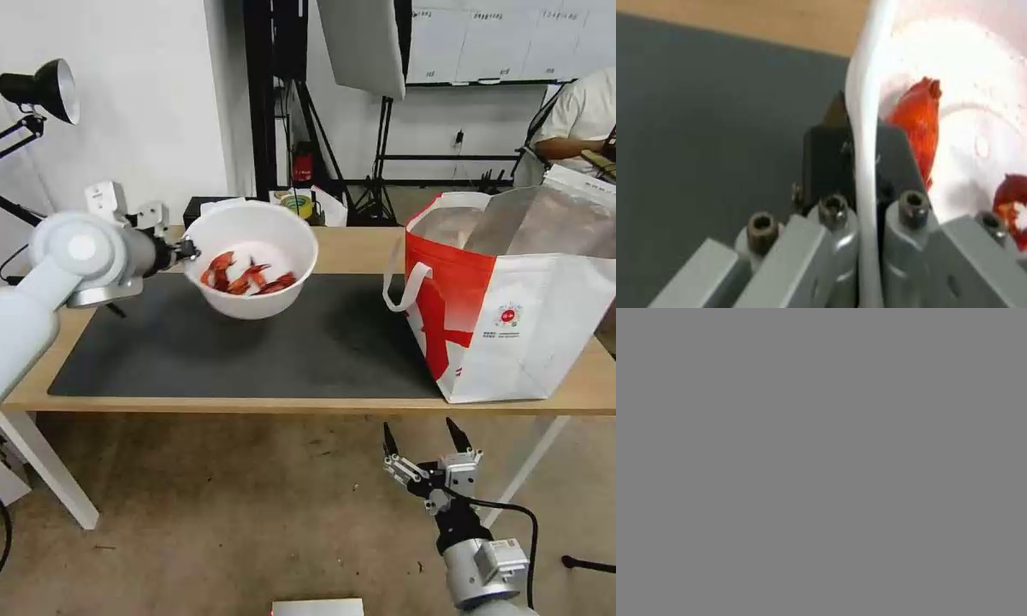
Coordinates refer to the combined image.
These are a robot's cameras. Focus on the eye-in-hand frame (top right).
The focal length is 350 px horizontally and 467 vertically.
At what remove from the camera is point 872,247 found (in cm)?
10.6

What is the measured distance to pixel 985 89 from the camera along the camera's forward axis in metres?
0.22

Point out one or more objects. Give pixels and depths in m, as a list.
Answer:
- bowl (1021, 38): 0.222 m

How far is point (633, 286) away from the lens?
283 millimetres

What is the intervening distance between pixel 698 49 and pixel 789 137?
12.3cm

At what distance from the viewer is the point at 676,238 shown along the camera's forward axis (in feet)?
1.00

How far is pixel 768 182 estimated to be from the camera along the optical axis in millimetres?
348

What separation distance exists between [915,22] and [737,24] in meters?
0.26

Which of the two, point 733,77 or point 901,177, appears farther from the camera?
point 733,77

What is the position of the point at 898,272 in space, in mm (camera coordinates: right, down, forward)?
(22, 25, 102)

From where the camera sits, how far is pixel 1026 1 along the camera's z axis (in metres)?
0.21

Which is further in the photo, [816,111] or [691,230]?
[816,111]

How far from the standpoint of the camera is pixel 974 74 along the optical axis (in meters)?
0.22

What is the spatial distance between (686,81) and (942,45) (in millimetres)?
257

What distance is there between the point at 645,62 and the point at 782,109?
14.4 cm

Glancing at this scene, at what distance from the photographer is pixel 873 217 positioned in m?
0.11

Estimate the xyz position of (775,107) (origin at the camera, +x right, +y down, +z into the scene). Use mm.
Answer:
(-50, -38, 379)

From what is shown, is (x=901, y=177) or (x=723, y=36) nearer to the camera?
(x=901, y=177)
